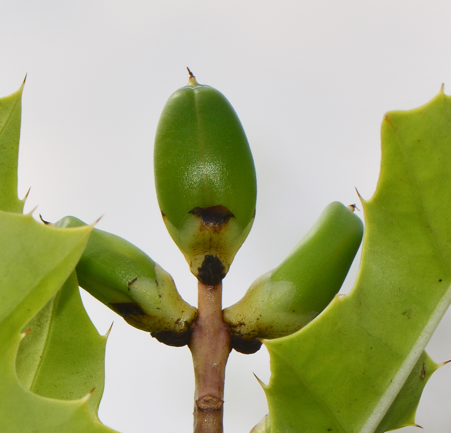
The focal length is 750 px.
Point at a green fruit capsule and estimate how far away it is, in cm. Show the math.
Location: (204, 178)
Opposite edges: (192, 77), (215, 282)
Size in the image = √((215 − 192)² + (282 − 77)²) = 206 px
Actual size ≈ 2.6 cm
Distance = focal length × actual size / size in the image = 750 × 2.6 / 206 = 9.5 cm
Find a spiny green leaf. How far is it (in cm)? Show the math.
Location: (63, 350)
Opposite edges: (65, 399), (70, 276)
Size in the image = √((70 − 65)² + (399 − 276)²) = 123 px
Actual size ≈ 1.5 cm
Distance = focal length × actual size / size in the image = 750 × 1.5 / 123 = 9.1 cm
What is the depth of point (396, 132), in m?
0.09
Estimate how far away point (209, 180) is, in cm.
9.4
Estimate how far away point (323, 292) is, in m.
0.10
